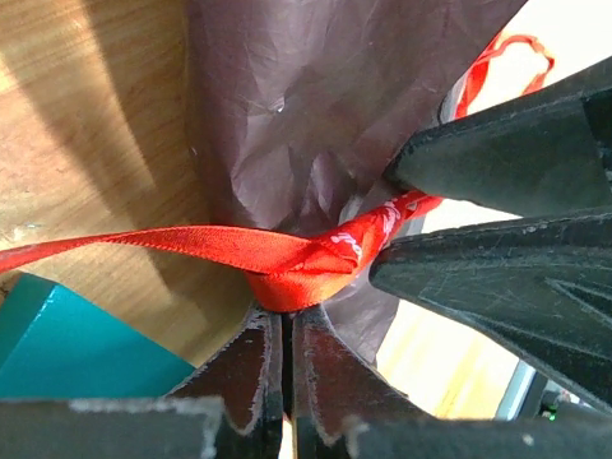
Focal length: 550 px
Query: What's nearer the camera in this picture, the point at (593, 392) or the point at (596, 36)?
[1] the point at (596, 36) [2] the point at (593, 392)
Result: 2
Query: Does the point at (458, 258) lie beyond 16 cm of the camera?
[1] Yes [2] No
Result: 2
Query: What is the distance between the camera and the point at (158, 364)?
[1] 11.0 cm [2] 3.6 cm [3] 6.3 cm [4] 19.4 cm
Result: 1
